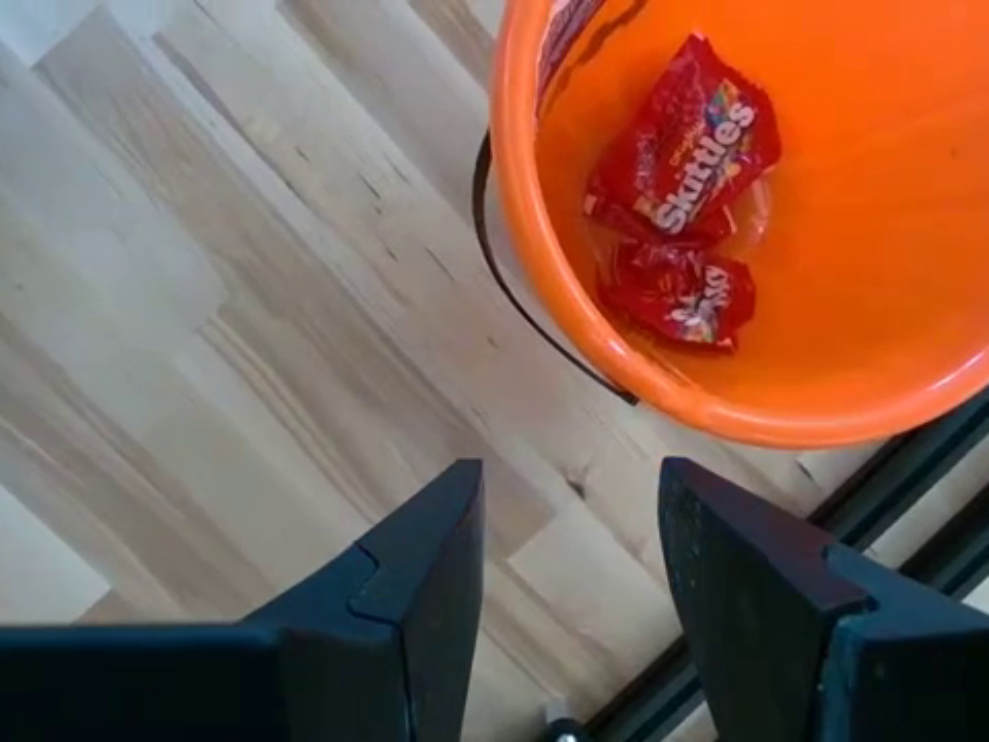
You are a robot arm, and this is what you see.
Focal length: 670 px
- From the camera's view, to reach the red packet at pixel column 695, row 151, which way must the orange bucket at pixel column 946, row 99 travel horizontally?
= left
- Would the fingertips move past the red packet at pixel column 695, row 151 with the gripper advancing 30 centimetres? True or false?
= true
